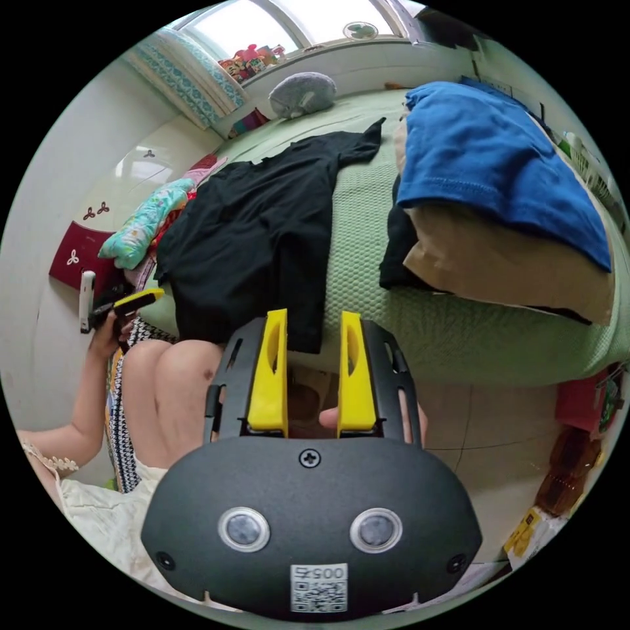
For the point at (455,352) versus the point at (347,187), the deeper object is the point at (347,187).
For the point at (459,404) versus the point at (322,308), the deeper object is the point at (459,404).
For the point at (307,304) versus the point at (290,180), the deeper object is the point at (290,180).
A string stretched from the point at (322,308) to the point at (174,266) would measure 44 cm.
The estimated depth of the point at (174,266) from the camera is 40 cm.
